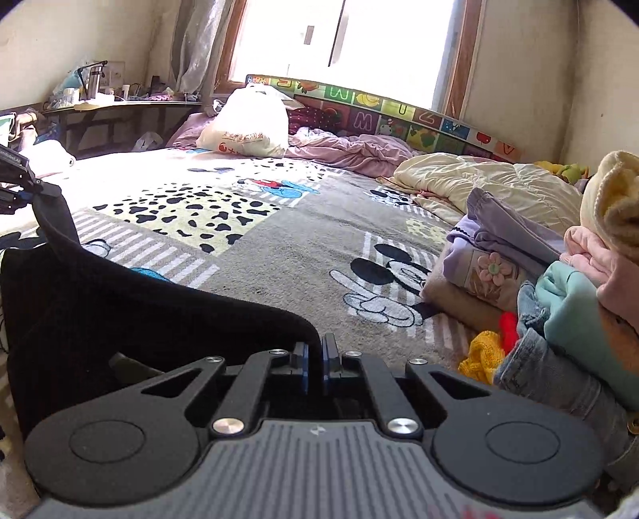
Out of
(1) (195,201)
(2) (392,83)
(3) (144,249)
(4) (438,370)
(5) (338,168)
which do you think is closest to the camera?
(4) (438,370)

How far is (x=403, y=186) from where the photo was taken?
3.494 feet

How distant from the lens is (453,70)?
128.1 centimetres

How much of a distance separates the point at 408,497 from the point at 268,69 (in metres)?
2.038

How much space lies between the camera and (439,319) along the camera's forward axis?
351 mm

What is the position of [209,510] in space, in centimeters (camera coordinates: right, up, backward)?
(-1.7, -3.8, -3.3)

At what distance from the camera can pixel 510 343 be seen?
0.213 meters

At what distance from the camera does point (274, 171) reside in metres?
0.919

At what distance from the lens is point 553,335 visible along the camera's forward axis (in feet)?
0.422

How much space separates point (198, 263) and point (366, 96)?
1504 millimetres

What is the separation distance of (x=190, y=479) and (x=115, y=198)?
23.79 inches

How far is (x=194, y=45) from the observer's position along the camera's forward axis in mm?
1387

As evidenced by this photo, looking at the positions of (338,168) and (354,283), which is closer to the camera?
(354,283)

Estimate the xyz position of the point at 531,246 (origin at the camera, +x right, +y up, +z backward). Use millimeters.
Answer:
(249, 27, -278)

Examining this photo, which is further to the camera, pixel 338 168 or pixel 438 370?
pixel 338 168

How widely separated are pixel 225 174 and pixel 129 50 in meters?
1.827

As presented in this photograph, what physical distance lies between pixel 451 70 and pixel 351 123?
27.98 inches

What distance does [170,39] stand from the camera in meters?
1.469

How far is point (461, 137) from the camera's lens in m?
1.400

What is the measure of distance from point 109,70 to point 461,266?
229.0 centimetres

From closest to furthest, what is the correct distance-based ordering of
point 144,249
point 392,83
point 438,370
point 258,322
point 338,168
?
point 438,370
point 258,322
point 144,249
point 338,168
point 392,83

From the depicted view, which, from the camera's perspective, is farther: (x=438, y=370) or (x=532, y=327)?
(x=532, y=327)

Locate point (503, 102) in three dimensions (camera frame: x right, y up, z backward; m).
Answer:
(1.077, 0.962, -1.256)
